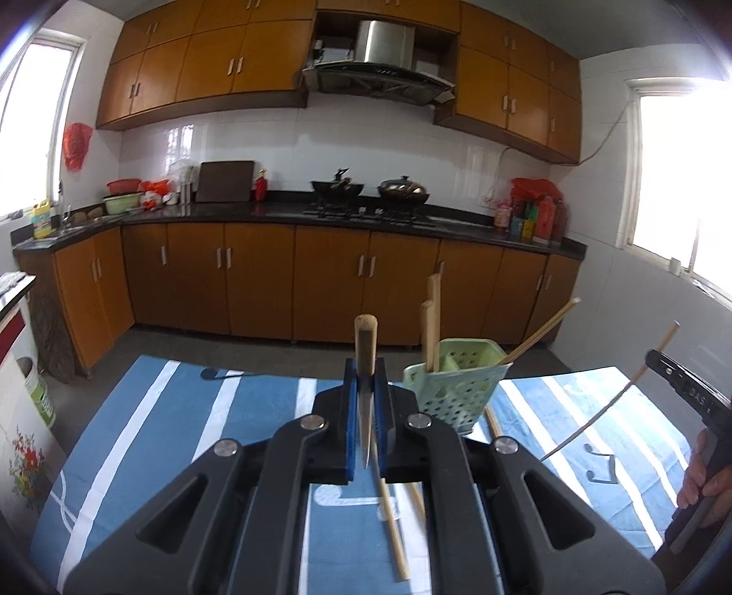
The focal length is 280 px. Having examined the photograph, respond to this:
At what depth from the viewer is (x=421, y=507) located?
0.263 metres

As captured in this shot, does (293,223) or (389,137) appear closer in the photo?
(293,223)

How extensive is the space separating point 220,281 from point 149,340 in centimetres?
67.7

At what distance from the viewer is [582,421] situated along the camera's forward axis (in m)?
0.397

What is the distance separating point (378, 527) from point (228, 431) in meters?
0.237

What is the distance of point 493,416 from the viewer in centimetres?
41.8

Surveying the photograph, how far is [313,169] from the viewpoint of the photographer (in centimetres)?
173.1

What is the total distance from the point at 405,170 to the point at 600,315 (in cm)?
167.2

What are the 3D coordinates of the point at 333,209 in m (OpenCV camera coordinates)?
(-0.181, -0.503, 1.526)

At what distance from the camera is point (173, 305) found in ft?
4.635

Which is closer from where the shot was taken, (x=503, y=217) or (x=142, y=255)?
(x=142, y=255)

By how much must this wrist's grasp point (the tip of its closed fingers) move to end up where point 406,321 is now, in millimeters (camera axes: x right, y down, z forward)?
(235, 94, 1480)

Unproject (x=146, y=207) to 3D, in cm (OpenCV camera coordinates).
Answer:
(-153.7, -64.2, 145.1)

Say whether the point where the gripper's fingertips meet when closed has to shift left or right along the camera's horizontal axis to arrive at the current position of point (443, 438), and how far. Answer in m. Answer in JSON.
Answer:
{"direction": "right", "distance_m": 0.021}

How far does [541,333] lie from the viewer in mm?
283

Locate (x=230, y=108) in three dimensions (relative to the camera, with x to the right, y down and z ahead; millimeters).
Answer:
(-918, -1298, 1431)

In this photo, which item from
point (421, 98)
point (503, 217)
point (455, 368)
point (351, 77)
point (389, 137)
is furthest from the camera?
point (503, 217)

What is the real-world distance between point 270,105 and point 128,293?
60.57 inches

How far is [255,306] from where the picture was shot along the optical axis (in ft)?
4.841

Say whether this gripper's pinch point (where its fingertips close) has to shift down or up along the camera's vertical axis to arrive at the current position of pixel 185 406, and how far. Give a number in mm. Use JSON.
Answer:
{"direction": "down", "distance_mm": 132}

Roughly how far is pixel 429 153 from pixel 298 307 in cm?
136.9

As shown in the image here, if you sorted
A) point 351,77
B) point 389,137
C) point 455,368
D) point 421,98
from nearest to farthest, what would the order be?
1. point 455,368
2. point 351,77
3. point 421,98
4. point 389,137

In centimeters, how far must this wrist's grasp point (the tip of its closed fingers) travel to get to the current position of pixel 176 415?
37.3

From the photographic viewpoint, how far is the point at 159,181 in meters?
1.573

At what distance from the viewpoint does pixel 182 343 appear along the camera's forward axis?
4.721 ft

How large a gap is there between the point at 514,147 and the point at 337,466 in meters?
2.370
